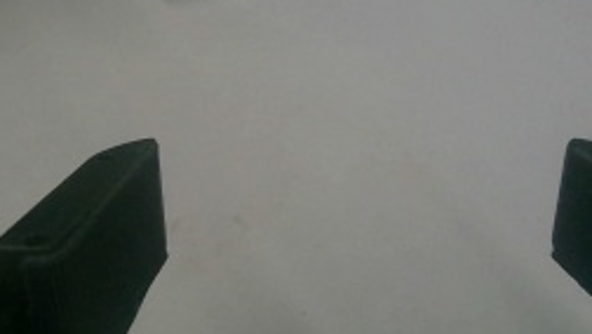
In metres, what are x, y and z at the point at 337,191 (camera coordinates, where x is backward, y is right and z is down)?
(-0.198, 0.016, 0.009)

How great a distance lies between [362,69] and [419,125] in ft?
0.16

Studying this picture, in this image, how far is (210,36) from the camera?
28.2 cm

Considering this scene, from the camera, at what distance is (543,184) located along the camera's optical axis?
0.20m

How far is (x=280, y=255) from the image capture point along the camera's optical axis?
0.18m

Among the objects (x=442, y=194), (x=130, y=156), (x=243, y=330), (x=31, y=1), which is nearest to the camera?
(x=130, y=156)

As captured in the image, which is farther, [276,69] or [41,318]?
[276,69]

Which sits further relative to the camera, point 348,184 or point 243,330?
point 348,184

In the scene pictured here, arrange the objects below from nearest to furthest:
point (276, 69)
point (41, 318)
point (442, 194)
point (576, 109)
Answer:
point (41, 318)
point (442, 194)
point (576, 109)
point (276, 69)

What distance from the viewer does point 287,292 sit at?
0.17 m

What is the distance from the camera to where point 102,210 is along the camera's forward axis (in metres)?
0.07

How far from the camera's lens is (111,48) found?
277 millimetres

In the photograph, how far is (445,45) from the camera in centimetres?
26.5

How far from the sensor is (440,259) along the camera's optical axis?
0.17 metres

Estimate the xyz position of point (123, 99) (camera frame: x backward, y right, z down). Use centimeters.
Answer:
(-24.4, -8.3, -3.2)

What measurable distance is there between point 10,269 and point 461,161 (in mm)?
176

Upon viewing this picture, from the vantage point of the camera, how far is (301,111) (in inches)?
9.18

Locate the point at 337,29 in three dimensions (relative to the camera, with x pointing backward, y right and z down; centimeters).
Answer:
(-28.2, 2.3, -7.7)

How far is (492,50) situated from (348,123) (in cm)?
9.5

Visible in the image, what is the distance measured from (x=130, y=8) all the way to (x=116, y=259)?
267 millimetres

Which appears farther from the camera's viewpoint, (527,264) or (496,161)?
(496,161)

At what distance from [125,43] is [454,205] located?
0.642 feet

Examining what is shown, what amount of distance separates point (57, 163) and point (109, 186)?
0.15 meters
